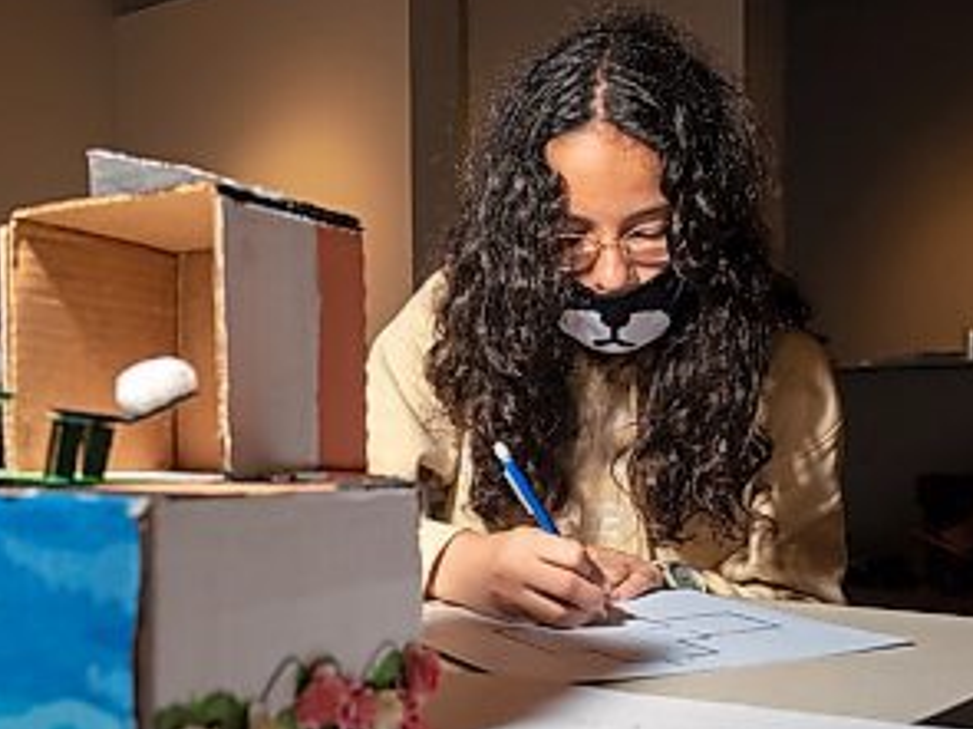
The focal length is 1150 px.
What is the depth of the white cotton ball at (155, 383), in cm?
35.9
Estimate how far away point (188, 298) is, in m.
0.442
